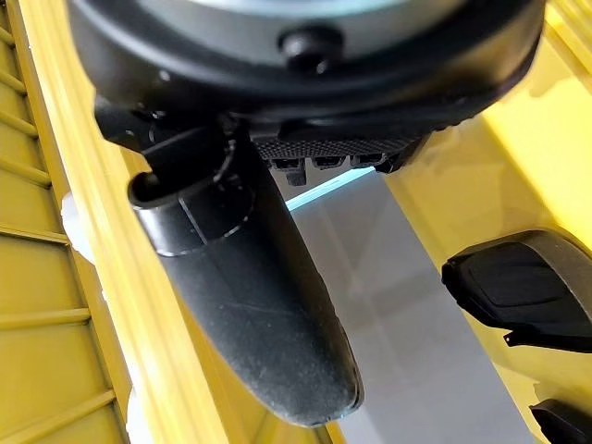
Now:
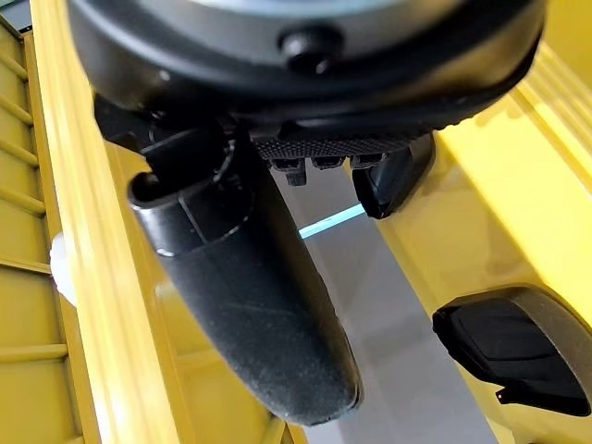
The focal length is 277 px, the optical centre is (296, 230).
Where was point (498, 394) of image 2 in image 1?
[505, 337]
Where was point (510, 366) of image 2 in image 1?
[519, 311]
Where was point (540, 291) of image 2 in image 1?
[555, 233]
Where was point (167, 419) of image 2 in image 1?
[190, 361]
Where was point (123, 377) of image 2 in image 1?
[144, 325]
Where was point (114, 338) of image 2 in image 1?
[131, 289]
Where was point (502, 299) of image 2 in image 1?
[516, 243]
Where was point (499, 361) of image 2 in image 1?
[508, 307]
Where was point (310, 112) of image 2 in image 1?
on the gripper
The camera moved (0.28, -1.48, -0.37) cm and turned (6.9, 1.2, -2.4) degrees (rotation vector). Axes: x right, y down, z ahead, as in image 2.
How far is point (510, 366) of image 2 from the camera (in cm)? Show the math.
Match in image 1: (519, 311)
Lens distortion: small
Without the rotation = (519, 311) rotated by (-6.9, -1.2, 2.4) degrees = (515, 357)
Shift in y = 357 - 366 = -9 px, too small to triangulate
Estimated depth ≈ 37.1 cm
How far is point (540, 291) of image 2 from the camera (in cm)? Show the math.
Match in image 1: (555, 233)
Lens distortion: small
Without the rotation = (555, 233) rotated by (-6.9, -1.2, 2.4) degrees = (546, 277)
Shift in y = 277 - 291 = -14 px
Pixels from centre = 277 - 230 = 47 px
Depth = (focal length · move down - pixels from centre · move ahead) / shift = (277 · (-1.48) - 47 · (-0.37)) / (-14) = (-409.96 - (-17.39)) / (-14) = -392.57 / (-14) = 28.0 cm
